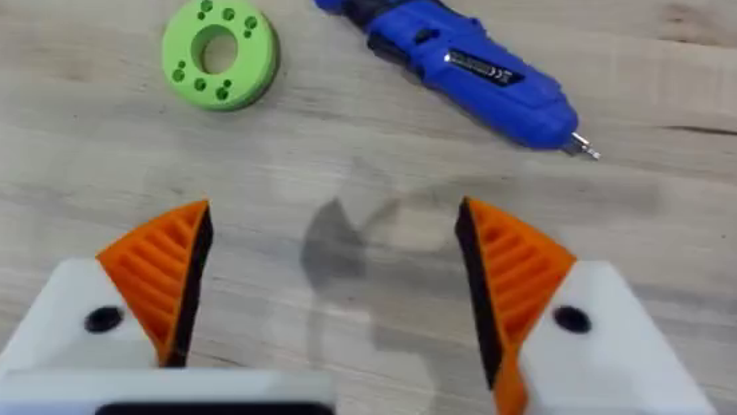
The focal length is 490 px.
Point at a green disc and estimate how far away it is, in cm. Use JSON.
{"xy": [220, 14], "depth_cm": 37.1}
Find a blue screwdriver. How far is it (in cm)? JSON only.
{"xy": [434, 40], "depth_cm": 32.6}
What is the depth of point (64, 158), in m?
0.41
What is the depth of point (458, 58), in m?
0.32
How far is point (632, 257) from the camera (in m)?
0.34
